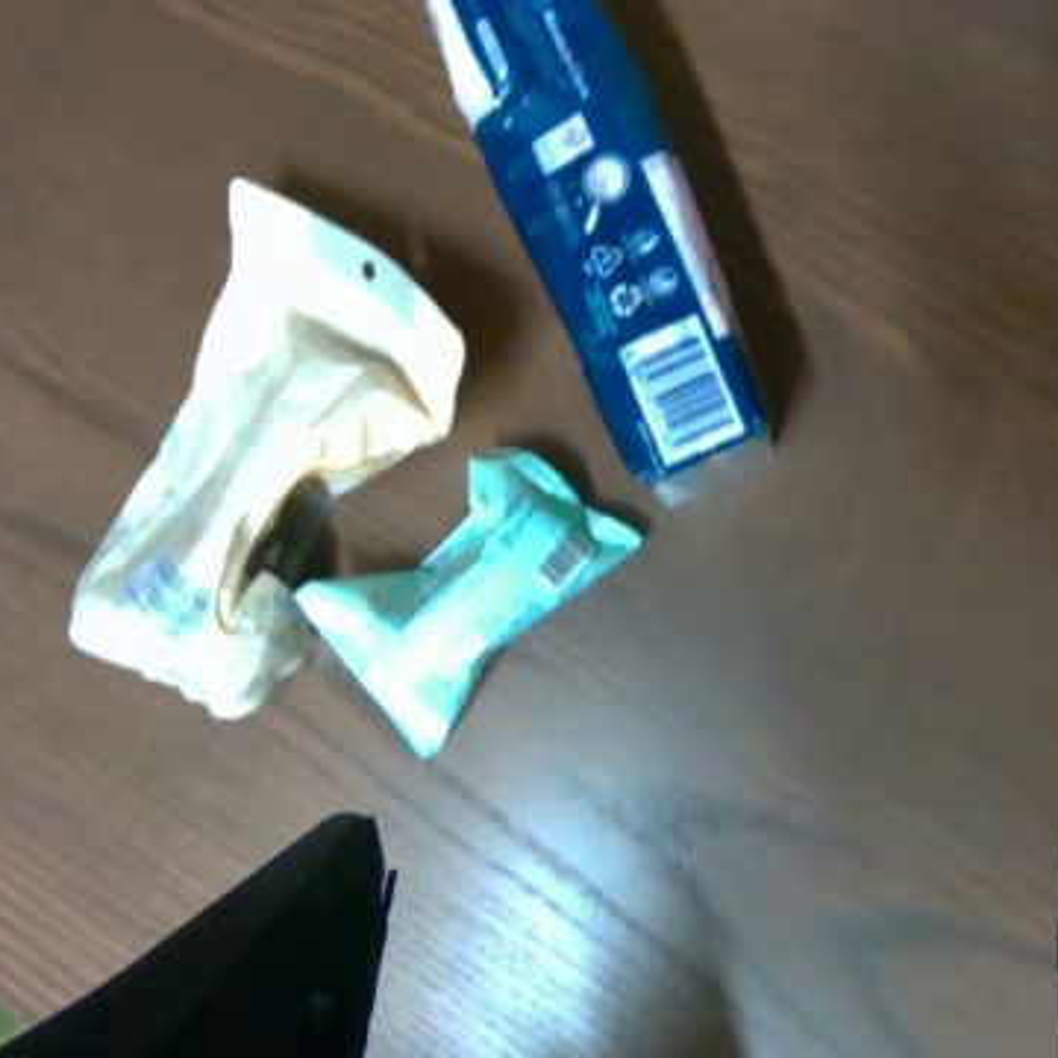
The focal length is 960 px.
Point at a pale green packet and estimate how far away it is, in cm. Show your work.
Pixel: (412, 627)
Endpoints: (359, 679), (559, 476)
Apparent size = sqrt((559 - 359)**2 + (679 - 476)**2) = 285 px
Physical size ~ 11.6 cm
Distance from the camera = focal length * physical size / apparent size = 960 * 11.6 / 285 = 39.1 cm
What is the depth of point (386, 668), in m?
0.382
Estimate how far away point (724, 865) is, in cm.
39.7
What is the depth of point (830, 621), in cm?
39.7
